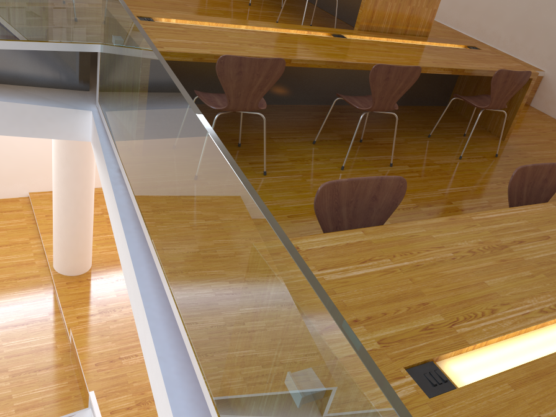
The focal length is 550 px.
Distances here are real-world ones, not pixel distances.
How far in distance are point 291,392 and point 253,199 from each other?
49 cm

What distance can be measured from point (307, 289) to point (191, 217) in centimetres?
83

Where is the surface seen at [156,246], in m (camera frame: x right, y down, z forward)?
(-0.53, 0.17, 2.40)

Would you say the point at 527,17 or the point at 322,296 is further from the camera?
the point at 527,17

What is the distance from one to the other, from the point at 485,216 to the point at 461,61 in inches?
97.4

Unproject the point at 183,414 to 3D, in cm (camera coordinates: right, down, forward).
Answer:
(-36, 78, 208)

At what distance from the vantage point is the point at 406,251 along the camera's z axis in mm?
1684

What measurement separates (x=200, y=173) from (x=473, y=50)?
140 inches

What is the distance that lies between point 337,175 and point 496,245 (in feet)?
5.43

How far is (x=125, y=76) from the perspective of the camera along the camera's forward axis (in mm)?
2810

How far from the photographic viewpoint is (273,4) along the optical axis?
555cm

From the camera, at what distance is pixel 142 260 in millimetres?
2664

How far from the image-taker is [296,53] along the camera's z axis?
3327 mm

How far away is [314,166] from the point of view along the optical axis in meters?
3.46

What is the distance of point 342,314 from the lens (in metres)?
1.37

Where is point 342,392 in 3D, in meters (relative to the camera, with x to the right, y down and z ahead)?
(0.13, 0.36, 1.08)

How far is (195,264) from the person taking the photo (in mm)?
1900

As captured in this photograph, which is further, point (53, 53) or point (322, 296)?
point (53, 53)

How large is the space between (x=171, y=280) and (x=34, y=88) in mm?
2080

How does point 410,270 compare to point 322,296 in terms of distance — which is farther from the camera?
point 410,270

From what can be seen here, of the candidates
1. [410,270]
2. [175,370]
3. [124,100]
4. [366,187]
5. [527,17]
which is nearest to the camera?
[410,270]

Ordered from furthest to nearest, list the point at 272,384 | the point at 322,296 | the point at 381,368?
1. the point at 272,384
2. the point at 381,368
3. the point at 322,296

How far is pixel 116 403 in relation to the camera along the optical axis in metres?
4.96
